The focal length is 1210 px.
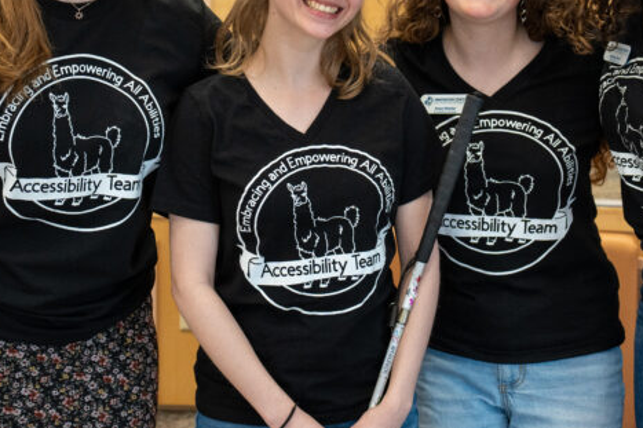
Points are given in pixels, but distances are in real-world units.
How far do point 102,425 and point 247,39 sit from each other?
0.50 metres

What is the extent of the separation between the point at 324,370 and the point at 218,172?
0.26 metres

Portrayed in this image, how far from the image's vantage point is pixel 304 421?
140cm

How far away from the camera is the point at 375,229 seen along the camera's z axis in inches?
56.9

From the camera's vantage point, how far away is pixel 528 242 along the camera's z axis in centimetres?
152

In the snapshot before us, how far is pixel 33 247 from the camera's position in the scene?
142 cm

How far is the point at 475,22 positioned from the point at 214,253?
17.7 inches

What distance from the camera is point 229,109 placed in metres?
1.42

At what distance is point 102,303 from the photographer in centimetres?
146

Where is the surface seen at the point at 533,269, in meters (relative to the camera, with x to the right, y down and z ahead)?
(0.27, 0.07, 1.53)

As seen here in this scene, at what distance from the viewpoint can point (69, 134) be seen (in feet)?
4.56

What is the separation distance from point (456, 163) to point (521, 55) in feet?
0.59

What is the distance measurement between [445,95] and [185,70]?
334 mm

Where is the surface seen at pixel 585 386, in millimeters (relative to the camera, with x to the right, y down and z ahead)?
(332, 215, 1529)

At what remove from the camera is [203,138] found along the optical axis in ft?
4.63

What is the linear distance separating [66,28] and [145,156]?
0.18m

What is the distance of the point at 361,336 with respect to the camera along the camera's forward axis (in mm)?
1454

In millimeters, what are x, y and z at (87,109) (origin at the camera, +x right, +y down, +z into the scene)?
(-270, -121, 1395)
